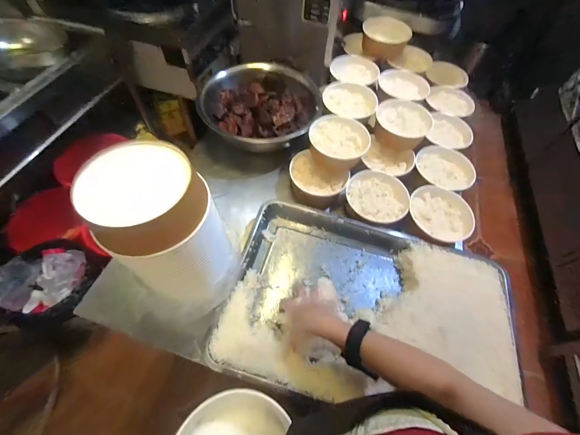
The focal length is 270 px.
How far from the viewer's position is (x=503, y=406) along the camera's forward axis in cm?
27.9

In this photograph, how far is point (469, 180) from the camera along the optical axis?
75.2 cm

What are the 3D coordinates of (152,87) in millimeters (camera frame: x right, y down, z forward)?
(-735, -700, 1470)

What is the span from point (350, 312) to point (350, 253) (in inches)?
5.47

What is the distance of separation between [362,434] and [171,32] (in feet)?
5.573

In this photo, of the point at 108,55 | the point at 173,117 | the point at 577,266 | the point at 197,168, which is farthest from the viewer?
the point at 173,117

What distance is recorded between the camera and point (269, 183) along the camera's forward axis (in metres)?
0.856

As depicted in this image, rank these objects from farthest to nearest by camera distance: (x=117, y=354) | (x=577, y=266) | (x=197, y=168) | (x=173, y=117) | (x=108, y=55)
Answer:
(x=173, y=117) → (x=108, y=55) → (x=577, y=266) → (x=197, y=168) → (x=117, y=354)

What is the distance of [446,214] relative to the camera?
710 mm

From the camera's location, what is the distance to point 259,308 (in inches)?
23.03

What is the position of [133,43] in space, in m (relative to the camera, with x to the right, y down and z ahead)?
(-0.756, -0.842, 1.327)

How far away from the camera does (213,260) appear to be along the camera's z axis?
20.84 inches

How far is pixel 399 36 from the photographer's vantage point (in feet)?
2.958

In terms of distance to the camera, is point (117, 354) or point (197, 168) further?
point (197, 168)

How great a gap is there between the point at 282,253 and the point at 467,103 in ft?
2.761

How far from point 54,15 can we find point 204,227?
66.84 inches

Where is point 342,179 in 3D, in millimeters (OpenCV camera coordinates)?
(142, -103, 739)

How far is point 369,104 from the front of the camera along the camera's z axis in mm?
823

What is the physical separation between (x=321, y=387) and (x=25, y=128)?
53.78 inches

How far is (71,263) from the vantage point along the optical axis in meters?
1.014

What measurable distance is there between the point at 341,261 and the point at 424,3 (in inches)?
41.53

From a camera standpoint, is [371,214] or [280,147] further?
[280,147]

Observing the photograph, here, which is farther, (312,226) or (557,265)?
(557,265)
